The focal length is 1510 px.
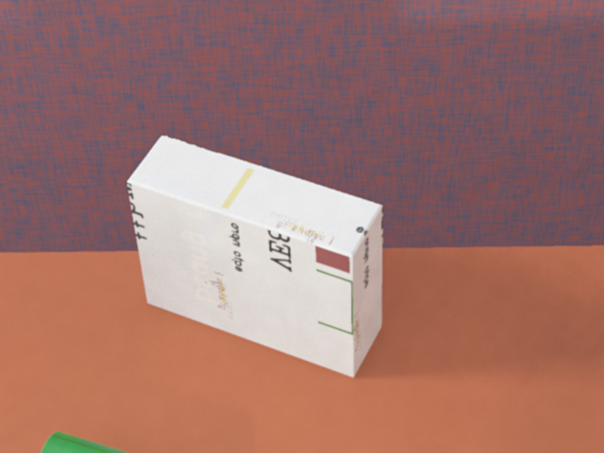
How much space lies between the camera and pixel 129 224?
3.166 ft

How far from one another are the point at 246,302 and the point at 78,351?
0.223ft

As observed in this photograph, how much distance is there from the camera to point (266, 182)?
523mm

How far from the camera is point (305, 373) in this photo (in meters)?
0.553

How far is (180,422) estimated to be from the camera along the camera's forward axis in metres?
0.540

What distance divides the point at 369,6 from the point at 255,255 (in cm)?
33.7

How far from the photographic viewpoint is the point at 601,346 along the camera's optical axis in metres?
0.556

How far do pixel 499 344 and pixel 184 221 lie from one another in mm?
127

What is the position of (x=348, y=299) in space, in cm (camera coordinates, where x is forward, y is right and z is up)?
(51.8, 1.6, -2.5)

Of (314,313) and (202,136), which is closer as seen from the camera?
(314,313)

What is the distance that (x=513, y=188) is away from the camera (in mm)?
936

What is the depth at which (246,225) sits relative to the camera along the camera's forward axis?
20.21 inches

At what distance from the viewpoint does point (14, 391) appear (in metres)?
0.551

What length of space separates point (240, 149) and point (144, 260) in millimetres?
363

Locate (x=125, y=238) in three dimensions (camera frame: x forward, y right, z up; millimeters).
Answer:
(975, -114, -8)

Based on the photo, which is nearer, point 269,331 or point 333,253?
point 333,253

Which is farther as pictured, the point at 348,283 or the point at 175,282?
the point at 175,282
